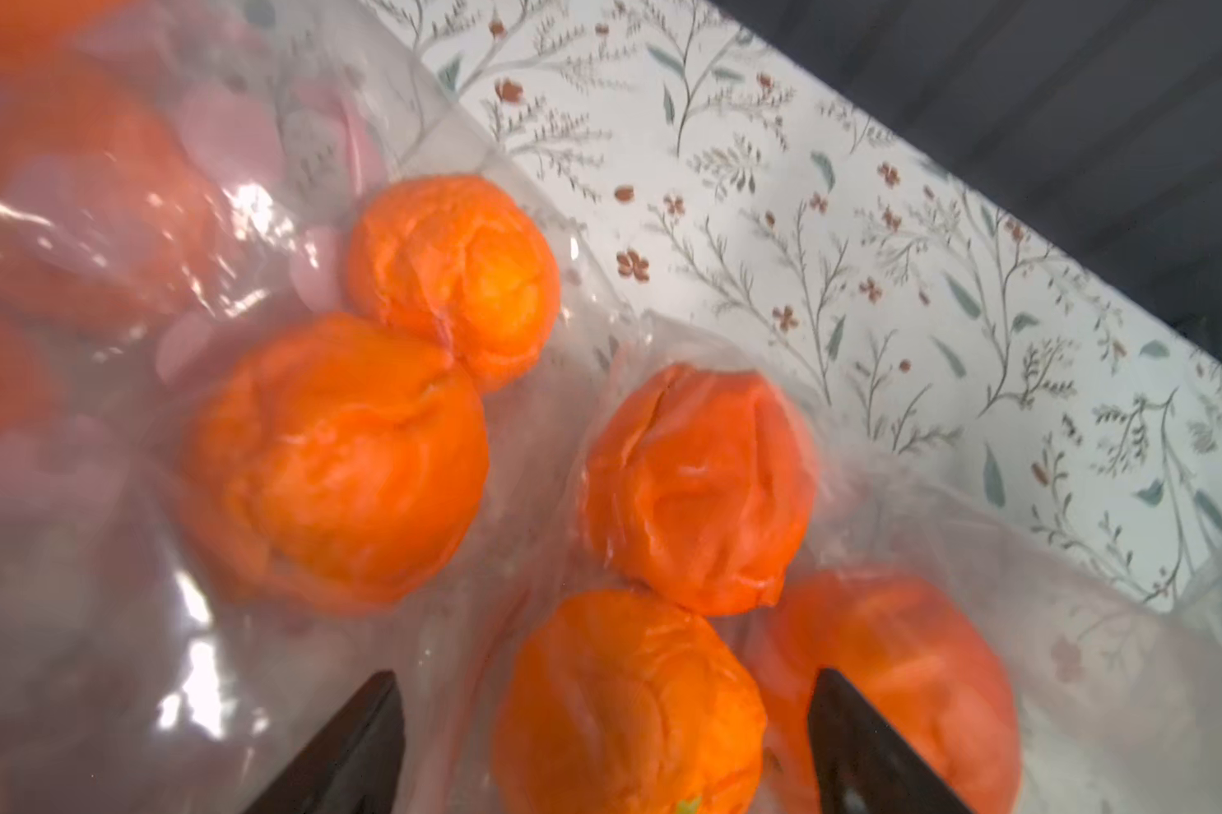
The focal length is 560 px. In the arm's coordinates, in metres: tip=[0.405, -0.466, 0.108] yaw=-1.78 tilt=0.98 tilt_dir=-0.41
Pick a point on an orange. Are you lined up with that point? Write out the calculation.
Orange: at (626, 737)
Spot straight below the gripper: (551, 695)
Gap right in the image ≈ 0.016 m
Gap up in the image ≈ -0.008 m
Image right, in the arm's axes = (cos(yaw), sin(yaw)) = (cos(-1.78), sin(-1.78)) = (-0.208, -0.978)
Image up, in the arm's axes = (-sin(yaw), cos(yaw)) = (0.978, -0.208)
Move = gap right * image right + gap up * image up = 0.016 * (-0.208, -0.978) + (-0.008) * (0.978, -0.208) = (-0.011, -0.014) m
Target = tip + move = (0.405, -0.466) + (-0.011, -0.014) = (0.394, -0.480) m
Distance to move = sqrt((-0.011)^2 + (-0.014)^2) = 0.018 m
Lined up (within 0.02 m)? 0.018 < 0.02, so yes
